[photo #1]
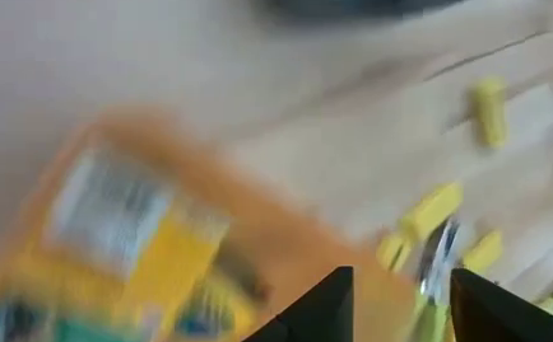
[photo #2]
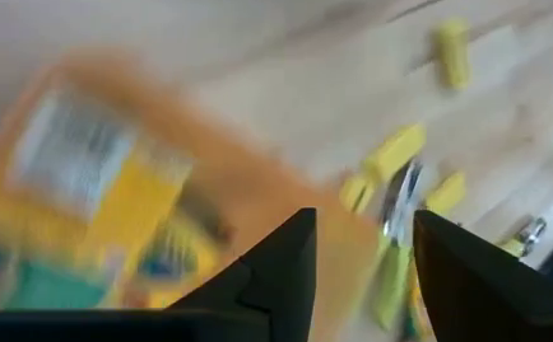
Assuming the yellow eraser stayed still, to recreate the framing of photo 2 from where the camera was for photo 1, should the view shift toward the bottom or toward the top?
toward the bottom
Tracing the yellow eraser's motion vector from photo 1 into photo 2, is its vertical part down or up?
up
